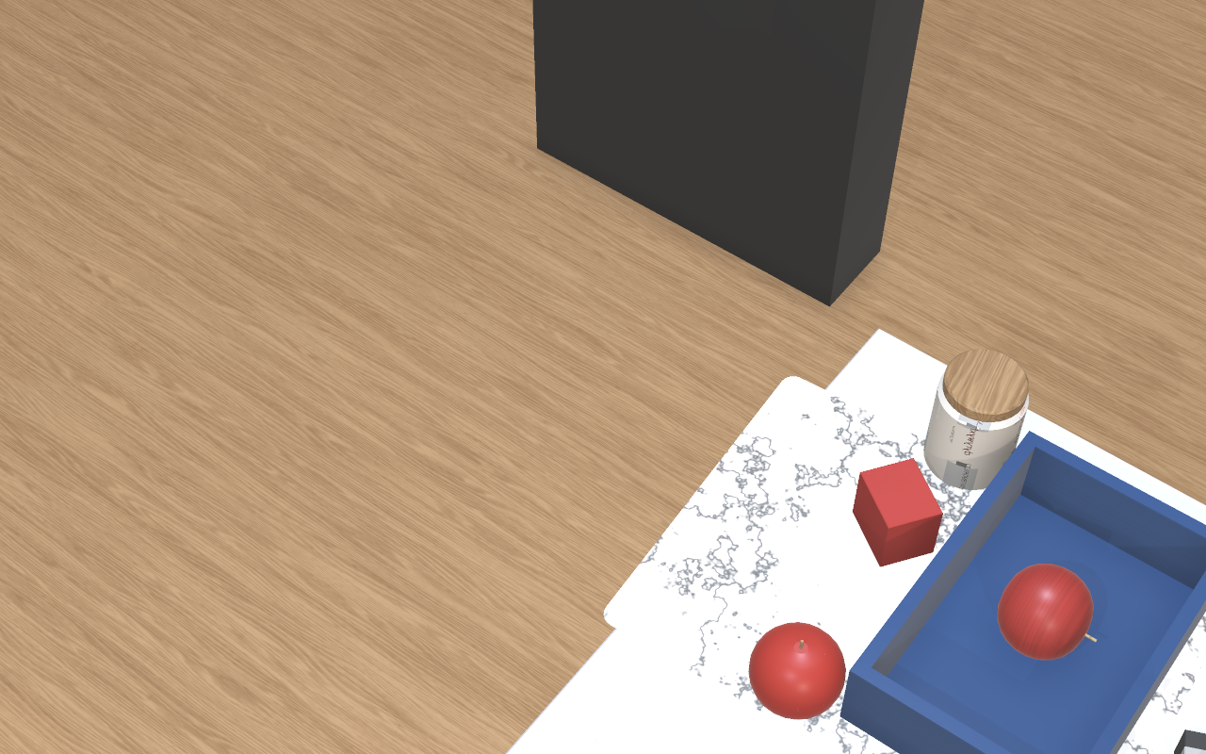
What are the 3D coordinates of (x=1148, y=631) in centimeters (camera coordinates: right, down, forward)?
(46.6, 21.7, 158.7)

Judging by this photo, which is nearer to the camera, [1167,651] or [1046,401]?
[1167,651]

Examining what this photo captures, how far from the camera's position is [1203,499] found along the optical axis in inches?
107.68

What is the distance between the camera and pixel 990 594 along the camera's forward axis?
5.279 feet

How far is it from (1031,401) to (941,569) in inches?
53.90

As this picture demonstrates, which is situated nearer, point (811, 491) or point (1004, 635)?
point (1004, 635)

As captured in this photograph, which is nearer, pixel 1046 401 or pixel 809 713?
pixel 809 713

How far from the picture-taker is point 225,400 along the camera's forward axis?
111.91 inches

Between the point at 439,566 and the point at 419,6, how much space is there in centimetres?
123.7

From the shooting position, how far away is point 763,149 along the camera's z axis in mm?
2819

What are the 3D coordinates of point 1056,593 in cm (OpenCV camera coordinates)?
(37.0, 17.7, 151.6)

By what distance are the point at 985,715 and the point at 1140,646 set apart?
156 mm

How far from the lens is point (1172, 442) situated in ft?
9.19

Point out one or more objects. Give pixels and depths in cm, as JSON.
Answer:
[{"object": "jar", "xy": [976, 417], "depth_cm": 160.2}]

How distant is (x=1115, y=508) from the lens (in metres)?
1.61

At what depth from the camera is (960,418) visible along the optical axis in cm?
161.1

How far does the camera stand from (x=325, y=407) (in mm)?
2834

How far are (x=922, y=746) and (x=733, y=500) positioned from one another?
298mm
